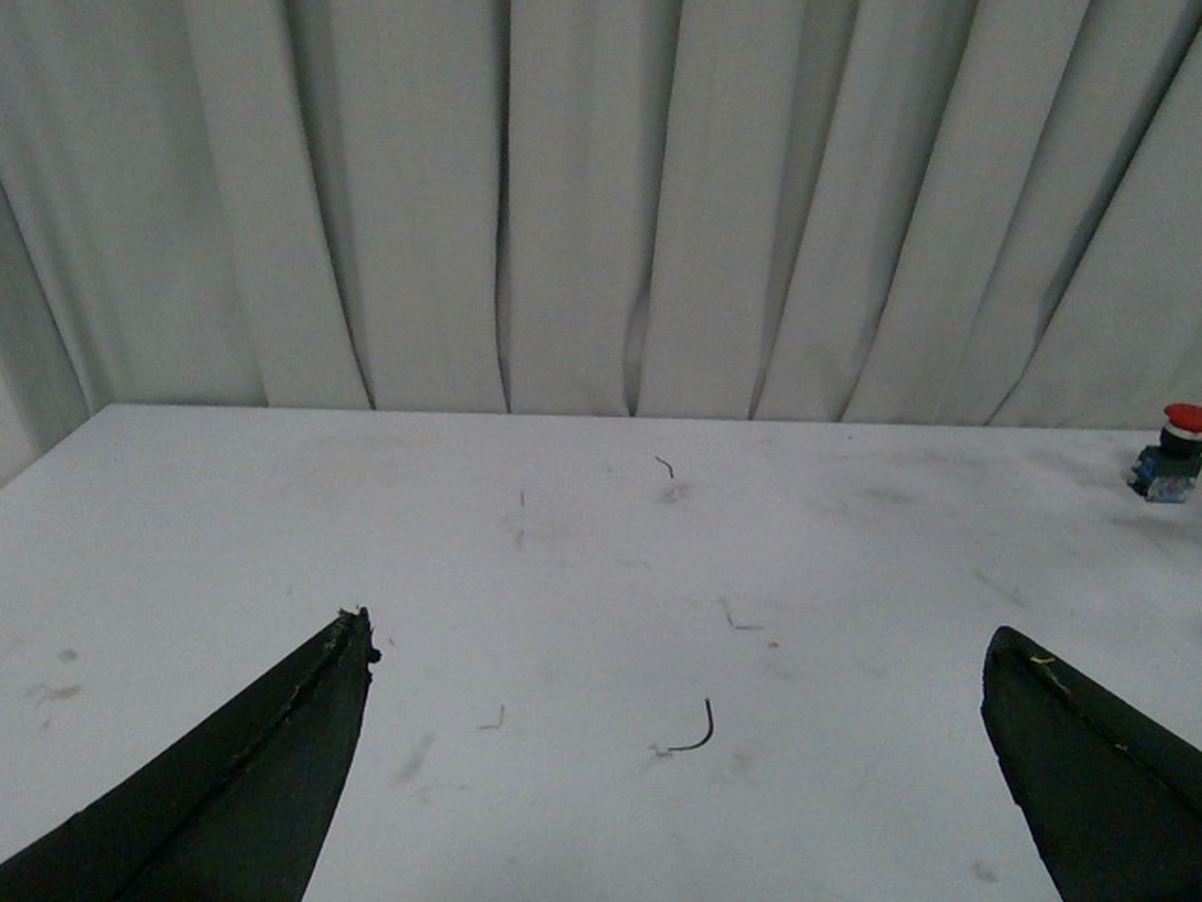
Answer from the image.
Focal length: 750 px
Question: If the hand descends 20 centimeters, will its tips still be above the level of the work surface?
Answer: yes

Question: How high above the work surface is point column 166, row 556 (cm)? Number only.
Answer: 0.0

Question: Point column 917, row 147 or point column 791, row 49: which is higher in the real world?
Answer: point column 791, row 49

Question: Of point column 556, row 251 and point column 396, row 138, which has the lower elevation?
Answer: point column 556, row 251

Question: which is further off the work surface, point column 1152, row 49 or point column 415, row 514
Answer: point column 1152, row 49

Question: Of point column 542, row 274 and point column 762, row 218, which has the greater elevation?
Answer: point column 762, row 218

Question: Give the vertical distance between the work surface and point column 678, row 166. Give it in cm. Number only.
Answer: 23.2

